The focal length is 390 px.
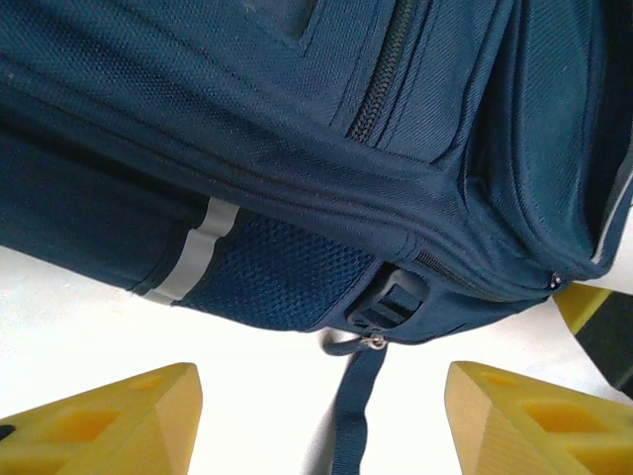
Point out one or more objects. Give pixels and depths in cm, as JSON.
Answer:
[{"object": "loose navy strap", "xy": [356, 416], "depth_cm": 24.1}, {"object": "black buckle", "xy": [394, 297], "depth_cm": 17.7}]

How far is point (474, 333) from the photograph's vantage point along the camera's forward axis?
30.4 cm

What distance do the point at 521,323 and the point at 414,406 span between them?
13.5 cm

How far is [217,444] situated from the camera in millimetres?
199

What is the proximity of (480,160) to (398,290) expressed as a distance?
6.5 centimetres

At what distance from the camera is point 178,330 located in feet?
0.62

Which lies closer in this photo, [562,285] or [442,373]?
[562,285]

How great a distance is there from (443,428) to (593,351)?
0.12 metres

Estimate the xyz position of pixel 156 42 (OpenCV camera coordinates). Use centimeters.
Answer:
(-3.5, -4.3, 8.4)

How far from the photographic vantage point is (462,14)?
134mm

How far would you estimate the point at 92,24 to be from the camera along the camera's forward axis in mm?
80

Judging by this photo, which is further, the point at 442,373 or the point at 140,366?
the point at 442,373

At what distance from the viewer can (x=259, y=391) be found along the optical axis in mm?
212

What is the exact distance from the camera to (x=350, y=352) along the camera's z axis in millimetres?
237

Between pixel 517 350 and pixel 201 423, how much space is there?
26.9cm

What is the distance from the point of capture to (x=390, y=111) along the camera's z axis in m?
0.12

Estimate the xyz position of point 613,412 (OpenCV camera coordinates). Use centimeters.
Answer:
(5.1, 3.0, 6.6)

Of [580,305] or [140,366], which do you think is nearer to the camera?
[140,366]
